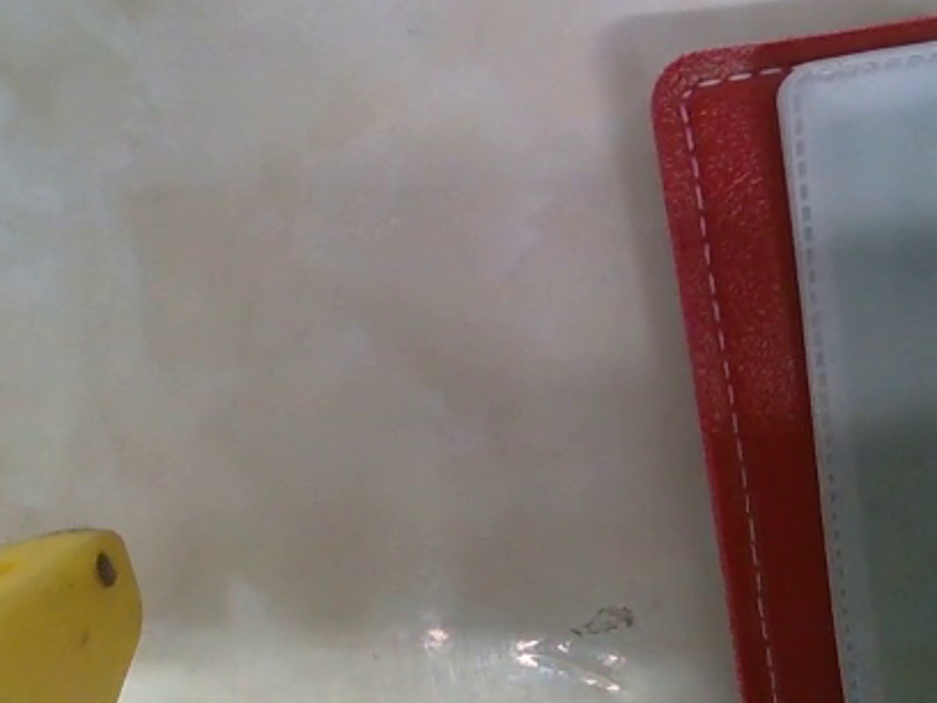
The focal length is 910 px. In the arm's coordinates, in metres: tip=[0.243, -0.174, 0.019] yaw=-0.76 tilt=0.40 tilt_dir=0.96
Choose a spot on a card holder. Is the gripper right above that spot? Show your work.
Card holder: at (724, 384)
Where the gripper would land: (588, 546)
Error right in the picture ≈ 0.015 m
Error up in the picture ≈ 0.020 m
Picture right, in the arm's axes = (cos(yaw), sin(yaw)) = (cos(-0.76), sin(-0.76)) = (0.725, -0.689)
Picture up, in the arm's axes = (-sin(yaw), cos(yaw)) = (0.689, 0.725)
Move = error right × picture right + error up × picture up = 0.015 × (0.725, -0.689) + 0.020 × (0.689, 0.725) = (0.025, 0.004) m
New position = tip + move = (0.243, -0.174) + (0.025, 0.004) = (0.268, -0.170) m
Distance to move = √(0.025² + 0.004²) = 0.025 m
Lined up (within 0.02 m)? 0.025 ≥ 0.02, so no
